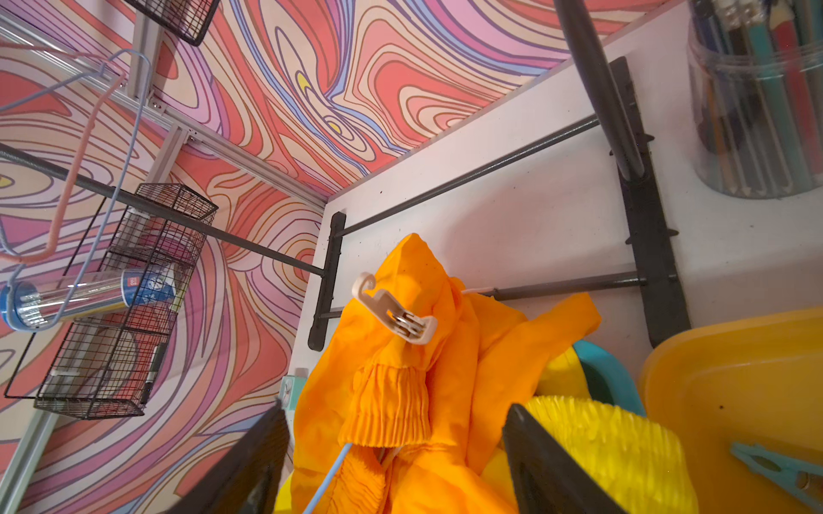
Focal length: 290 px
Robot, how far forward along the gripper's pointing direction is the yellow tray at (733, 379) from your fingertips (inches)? 3.6 in along the approach axis.
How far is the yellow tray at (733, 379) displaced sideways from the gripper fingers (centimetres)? Just about 24.8 cm to the right.
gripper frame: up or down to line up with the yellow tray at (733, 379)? It's down in the gripper's frame.
